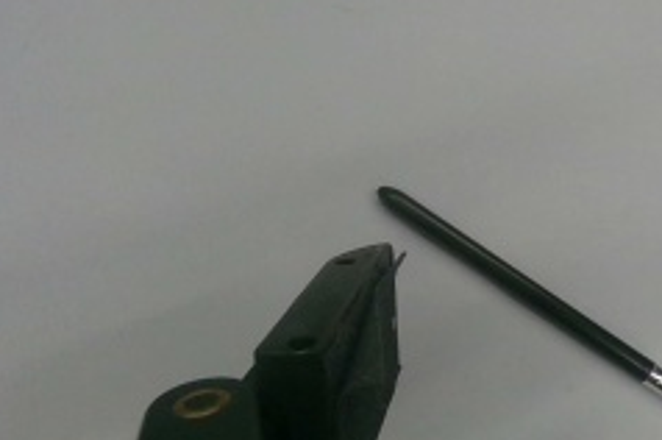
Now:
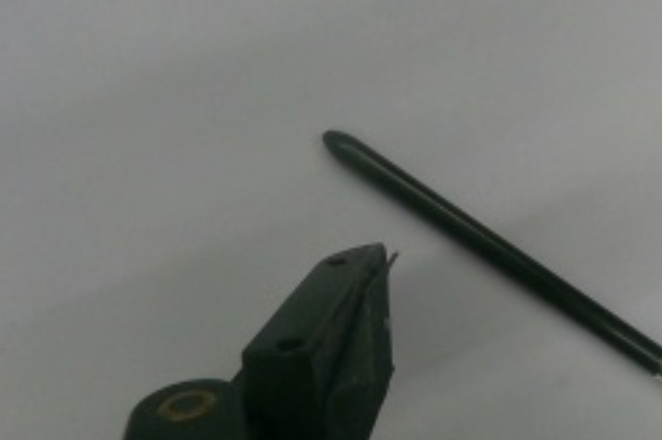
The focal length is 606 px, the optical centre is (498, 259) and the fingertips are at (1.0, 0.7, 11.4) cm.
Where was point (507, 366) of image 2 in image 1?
[513, 374]
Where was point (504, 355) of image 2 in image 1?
[511, 365]
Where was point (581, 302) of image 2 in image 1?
[577, 318]
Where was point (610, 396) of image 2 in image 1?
[605, 400]
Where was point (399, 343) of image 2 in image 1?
[407, 349]
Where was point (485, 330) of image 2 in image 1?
[492, 345]
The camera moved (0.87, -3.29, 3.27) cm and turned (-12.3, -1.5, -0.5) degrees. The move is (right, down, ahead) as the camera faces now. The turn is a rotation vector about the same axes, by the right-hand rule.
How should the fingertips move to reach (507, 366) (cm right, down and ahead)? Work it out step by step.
Match in image 1: (513, 374)
Lens distortion: small
Without the rotation = (513, 374) rotated by (12.3, 1.5, 0.5) degrees = (528, 243)
Parallax in y = 243 - 366 = -123 px
Pixels from centre = 243 - 259 = -16 px
Depth = (focal length · move down - pixels from centre · move ahead) / parallax = (606 · (-3.29) - (-16) · 3.27) / (-123) = (-1993.74 - (-52.32)) / (-123) = -1941.42 / (-123) = 15.8 cm
Right of the camera = (x - centre x) · depth / focal length = (507 - 498) · 15.8 / 606 = 0.2 cm
Down from the camera = (y - centre y) · depth / focal length = (366 - 259) · 15.8 / 606 = 2.8 cm
Offset = (right, down, depth) - fingertips = (0.2, 2.8, 15.8) - (1.0, 0.7, 11.4) = (-0.8, 2.1, 4.4) cm
Between the fingers? no
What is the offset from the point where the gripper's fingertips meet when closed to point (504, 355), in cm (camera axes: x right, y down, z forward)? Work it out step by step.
Match in image 1: (511, 365)
Lens distortion: small
Without the rotation = (511, 365) rotated by (12.3, 1.5, 0.5) degrees = (526, 234)
Parallax in y = 234 - 355 = -121 px
Pixels from centre = 234 - 259 = -25 px
Depth = (focal length · move down - pixels from centre · move ahead) / parallax = (606 · (-3.29) - (-25) · 3.27) / (-121) = (-1993.74 - (-81.75)) / (-121) = -1911.99 / (-121) = 15.8 cm
Right of the camera = (x - centre x) · depth / focal length = (504 - 498) · 15.8 / 606 = 0.2 cm
Down from the camera = (y - centre y) · depth / focal length = (355 - 259) · 15.8 / 606 = 2.5 cm
Offset = (right, down, depth) - fingertips = (0.2, 2.5, 15.8) - (1.0, 0.7, 11.4) = (-0.8, 1.8, 4.4) cm
Between the fingers? no
